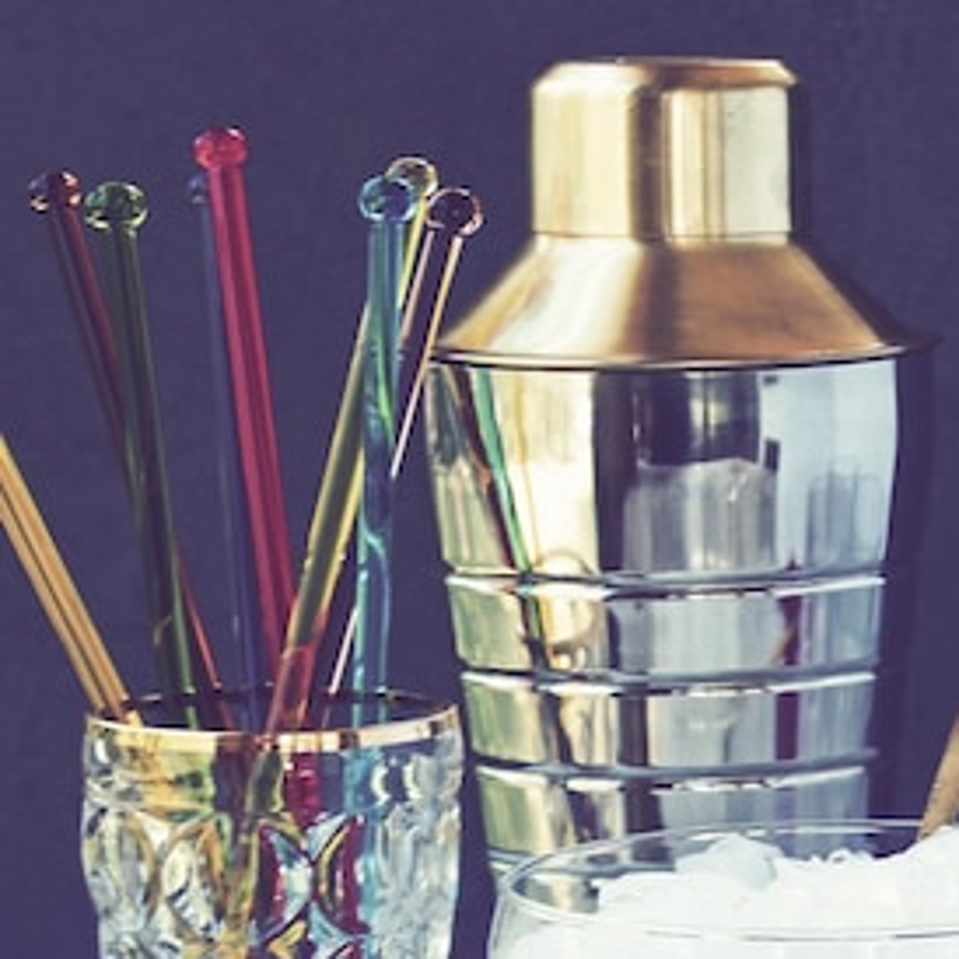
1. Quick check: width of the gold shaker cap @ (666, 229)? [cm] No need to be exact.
8 centimetres.
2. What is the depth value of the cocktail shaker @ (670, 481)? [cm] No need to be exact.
112 centimetres.
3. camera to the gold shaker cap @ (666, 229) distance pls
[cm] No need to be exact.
113 centimetres.
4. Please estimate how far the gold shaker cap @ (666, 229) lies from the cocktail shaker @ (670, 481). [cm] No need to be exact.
5 centimetres.
